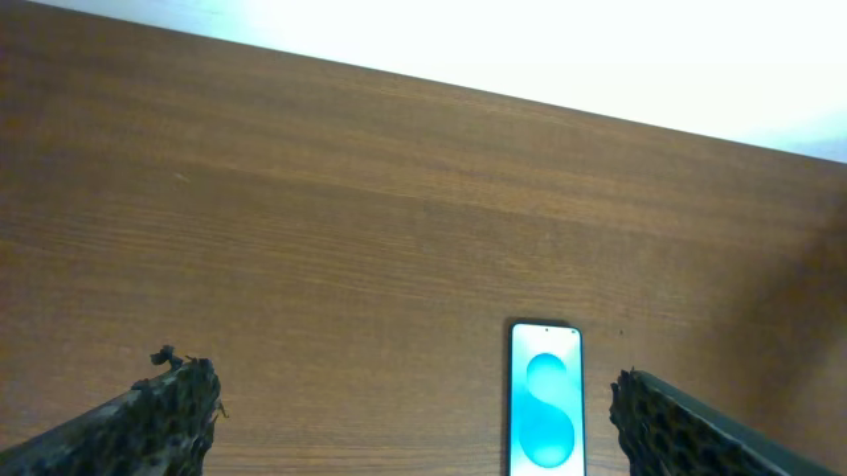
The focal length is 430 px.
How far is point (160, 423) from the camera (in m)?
0.076
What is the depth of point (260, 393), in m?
0.376
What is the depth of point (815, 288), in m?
0.526
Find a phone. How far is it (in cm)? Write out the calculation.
Position in the image: (545, 451)
Edges: (508, 397), (582, 397)
Apparent span = 582 − 508 = 74 px
Real span ≈ 7.5 cm
Distance = focal length × real span ÷ apparent span = 430 × 7.5 ÷ 74 = 43.6 cm
